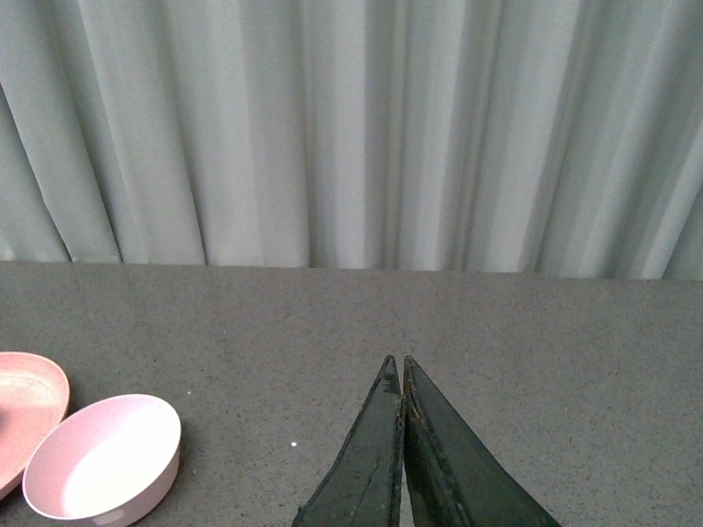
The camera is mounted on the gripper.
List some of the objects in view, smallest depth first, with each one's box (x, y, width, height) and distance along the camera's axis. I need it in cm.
light pink bowl: [23, 394, 158, 133]; 41.2 cm
salmon pink plate: [0, 351, 69, 149]; 48.7 cm

